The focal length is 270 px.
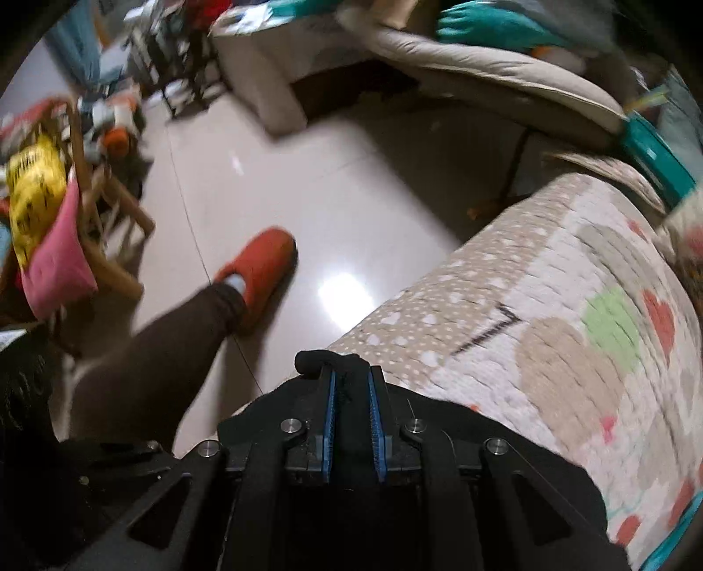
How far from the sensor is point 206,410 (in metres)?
0.51

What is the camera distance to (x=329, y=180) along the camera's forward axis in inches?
28.15

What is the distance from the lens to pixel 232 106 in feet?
3.34

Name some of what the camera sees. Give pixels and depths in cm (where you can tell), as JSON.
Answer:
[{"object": "glossy tile floor", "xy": [307, 175], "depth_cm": 73.3}, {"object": "black pants", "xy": [439, 417]}, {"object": "quilt", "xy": [548, 351], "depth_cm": 15.8}]

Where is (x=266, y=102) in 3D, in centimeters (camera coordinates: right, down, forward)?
(-29.3, -71.9, 74.5)

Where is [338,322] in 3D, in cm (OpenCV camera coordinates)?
(-2.0, 4.2, 56.2)

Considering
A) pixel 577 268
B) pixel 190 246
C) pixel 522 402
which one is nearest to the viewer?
pixel 522 402

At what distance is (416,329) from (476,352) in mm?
52

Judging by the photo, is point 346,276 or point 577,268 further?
point 346,276

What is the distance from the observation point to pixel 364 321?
9.61 inches

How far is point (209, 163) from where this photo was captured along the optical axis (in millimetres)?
833

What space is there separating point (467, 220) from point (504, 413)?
1.923 ft

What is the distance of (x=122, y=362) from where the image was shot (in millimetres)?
224

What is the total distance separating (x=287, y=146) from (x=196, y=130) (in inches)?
25.16

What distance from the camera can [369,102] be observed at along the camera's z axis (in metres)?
0.82

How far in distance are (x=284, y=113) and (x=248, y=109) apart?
1.288 ft

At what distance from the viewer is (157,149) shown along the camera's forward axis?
3.202 feet

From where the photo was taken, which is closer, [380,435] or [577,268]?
[380,435]
